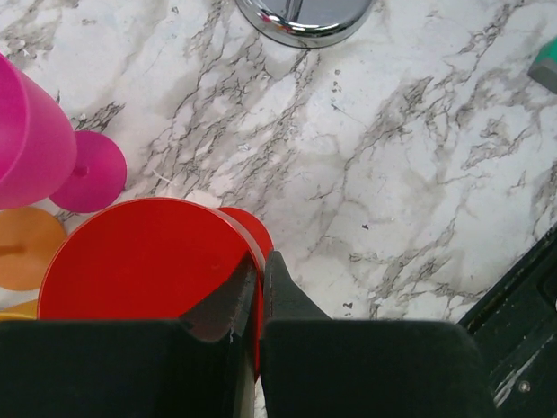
Query: How far is pixel (67, 9) from pixel (180, 38) in centimeters?
Result: 10.3cm
Query: What's the range from the camera to pixel (399, 354) in centimeters?
Result: 3.1cm
Query: What's the distance from my viewpoint to pixel (67, 9) in centimeters?
Result: 32.5cm
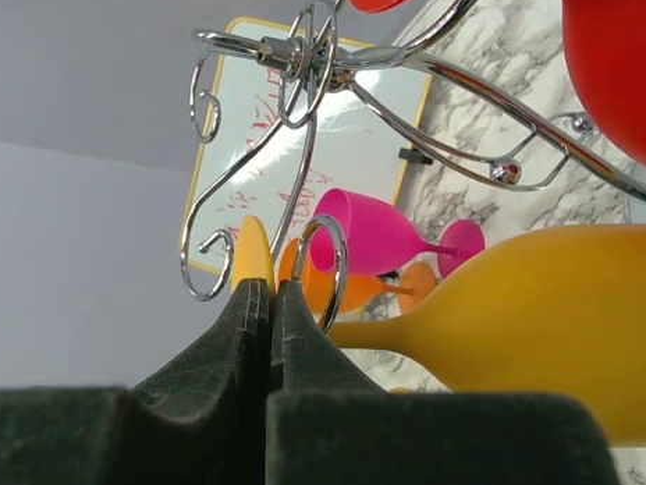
Query: How far is pixel (74, 194) from pixel (258, 34) in centimeters?
Result: 50.4cm
Query: What's the range from the camera to pixel (486, 35) in centimeters?
Result: 62.3cm
Query: What's the distance from my viewpoint to pixel (350, 407) in centimeters?
Result: 3.3cm
